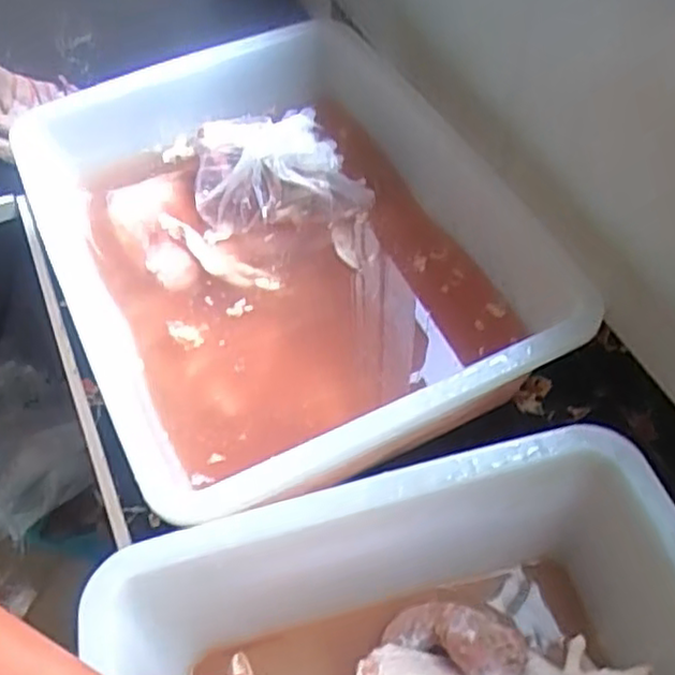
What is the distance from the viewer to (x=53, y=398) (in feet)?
3.99

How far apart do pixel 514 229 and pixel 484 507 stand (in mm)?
254

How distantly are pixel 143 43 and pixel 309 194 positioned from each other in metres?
0.38

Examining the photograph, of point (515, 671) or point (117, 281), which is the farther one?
point (117, 281)

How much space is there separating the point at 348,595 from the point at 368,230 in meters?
0.34

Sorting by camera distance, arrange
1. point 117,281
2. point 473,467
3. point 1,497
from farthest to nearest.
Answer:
1. point 1,497
2. point 117,281
3. point 473,467

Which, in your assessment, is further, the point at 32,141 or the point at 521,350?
the point at 32,141

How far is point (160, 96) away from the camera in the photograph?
2.458 feet

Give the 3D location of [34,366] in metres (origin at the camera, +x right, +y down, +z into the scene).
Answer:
(-0.489, 0.047, 1.192)

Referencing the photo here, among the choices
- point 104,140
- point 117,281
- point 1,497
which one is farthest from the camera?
point 1,497

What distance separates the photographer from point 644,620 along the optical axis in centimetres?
50.4

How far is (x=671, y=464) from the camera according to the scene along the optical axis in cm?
62.7

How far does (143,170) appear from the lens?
0.78 m

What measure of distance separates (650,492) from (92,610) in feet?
1.26

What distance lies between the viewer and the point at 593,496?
497mm

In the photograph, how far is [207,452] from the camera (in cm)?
61.2

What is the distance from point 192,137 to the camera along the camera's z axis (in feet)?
2.55

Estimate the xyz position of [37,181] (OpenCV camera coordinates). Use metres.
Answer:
(-0.326, -0.169, 0.803)

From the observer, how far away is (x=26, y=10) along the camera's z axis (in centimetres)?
85.5

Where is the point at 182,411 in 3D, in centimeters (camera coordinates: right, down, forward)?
(-13.4, 6.4, 64.0)

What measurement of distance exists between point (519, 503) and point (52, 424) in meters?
0.83

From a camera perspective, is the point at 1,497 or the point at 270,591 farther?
the point at 1,497

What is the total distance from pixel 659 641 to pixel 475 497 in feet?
0.52
